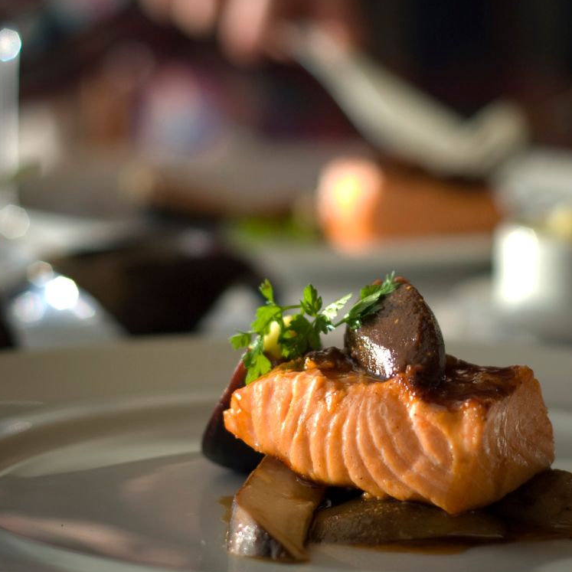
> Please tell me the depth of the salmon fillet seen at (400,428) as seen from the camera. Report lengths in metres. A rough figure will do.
Along the camera's viewing axis, the salmon fillet seen at (400,428) is 0.52 m out.
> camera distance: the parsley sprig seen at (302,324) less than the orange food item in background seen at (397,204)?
Yes.
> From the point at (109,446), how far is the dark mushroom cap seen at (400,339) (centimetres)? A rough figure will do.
The estimated distance from the dark mushroom cap seen at (400,339) to the point at (109,446) is 11 cm.
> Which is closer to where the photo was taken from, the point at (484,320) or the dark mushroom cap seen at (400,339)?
Between the point at (484,320) and the dark mushroom cap seen at (400,339), the one more in the foreground is the dark mushroom cap seen at (400,339).
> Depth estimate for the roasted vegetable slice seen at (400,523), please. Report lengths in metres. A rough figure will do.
The roasted vegetable slice seen at (400,523) appears at a camera distance of 0.50 m.
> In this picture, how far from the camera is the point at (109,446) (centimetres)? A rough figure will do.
The distance from the camera to the point at (109,446) is 57 cm.
